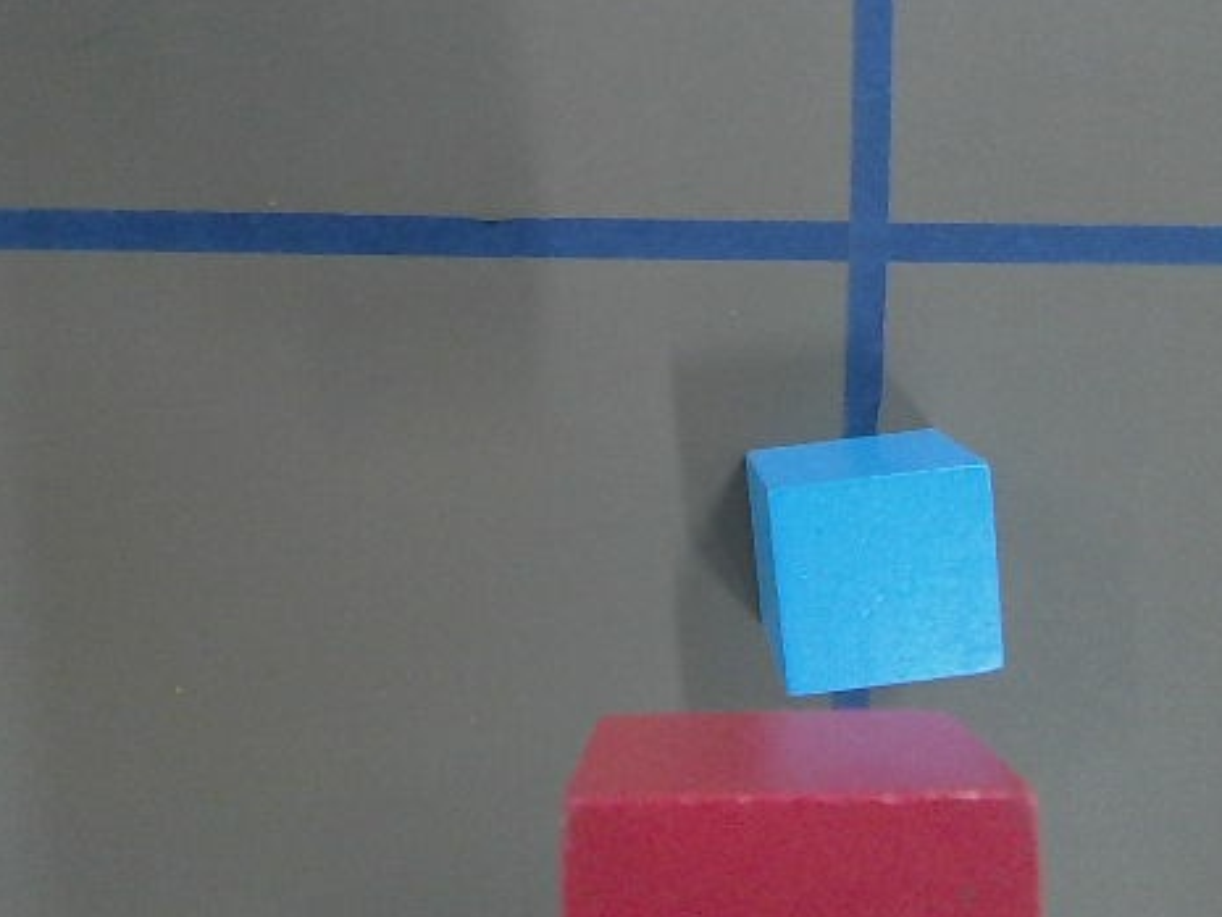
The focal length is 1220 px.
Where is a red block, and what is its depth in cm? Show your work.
Pixel: (781, 865)
Edge pixels: (566, 867), (1036, 867)
Apparent size = 1036 - 566 = 470 px
Physical size ≈ 5.0 cm
Distance = focal length · physical size / apparent size = 1220 · 5.0 / 470 = 13.0 cm
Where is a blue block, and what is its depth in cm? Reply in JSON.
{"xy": [873, 524], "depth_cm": 26.9}
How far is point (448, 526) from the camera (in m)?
0.314
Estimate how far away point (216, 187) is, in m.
0.299
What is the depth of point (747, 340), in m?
0.312
